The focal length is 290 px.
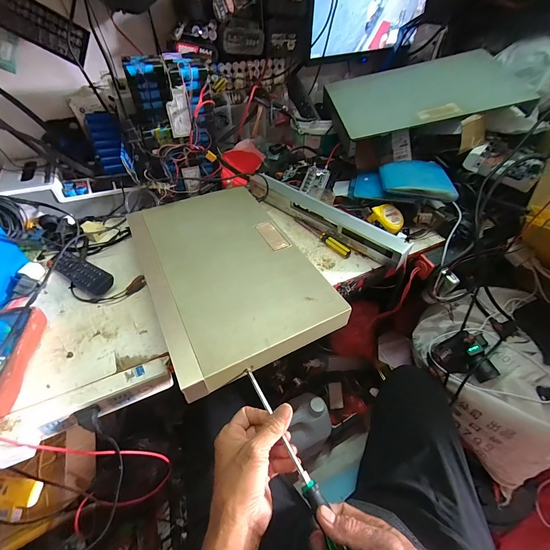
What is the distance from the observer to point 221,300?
1.487 ft

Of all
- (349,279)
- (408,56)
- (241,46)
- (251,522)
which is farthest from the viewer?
(408,56)

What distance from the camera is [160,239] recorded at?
548 mm

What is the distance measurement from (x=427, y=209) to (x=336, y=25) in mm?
544

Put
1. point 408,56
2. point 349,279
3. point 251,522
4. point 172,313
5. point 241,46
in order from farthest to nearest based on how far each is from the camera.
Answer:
point 408,56, point 241,46, point 349,279, point 172,313, point 251,522

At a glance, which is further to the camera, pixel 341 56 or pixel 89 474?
pixel 341 56

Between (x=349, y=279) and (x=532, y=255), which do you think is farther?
(x=532, y=255)

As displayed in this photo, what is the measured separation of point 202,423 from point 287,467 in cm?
28.2

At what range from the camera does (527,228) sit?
0.566 meters

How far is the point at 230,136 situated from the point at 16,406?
709mm

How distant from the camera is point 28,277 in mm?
515

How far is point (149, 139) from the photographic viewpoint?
0.568 meters

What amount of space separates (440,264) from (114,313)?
2.086ft

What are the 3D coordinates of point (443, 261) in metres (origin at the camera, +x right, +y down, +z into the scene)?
(0.350, -0.028, 0.594)

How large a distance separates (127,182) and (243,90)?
0.379m

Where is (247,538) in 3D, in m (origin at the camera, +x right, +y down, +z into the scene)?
(-0.028, 0.264, 0.287)

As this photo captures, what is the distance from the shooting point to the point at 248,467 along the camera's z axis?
304mm

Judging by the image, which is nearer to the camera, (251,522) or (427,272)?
(251,522)

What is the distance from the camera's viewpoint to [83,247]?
23.01 inches

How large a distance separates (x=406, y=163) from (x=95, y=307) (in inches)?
28.29

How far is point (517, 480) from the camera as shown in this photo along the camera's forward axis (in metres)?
0.616

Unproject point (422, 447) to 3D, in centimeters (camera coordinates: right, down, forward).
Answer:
(25.5, 29.8, 49.4)

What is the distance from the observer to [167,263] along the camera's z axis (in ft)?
1.644
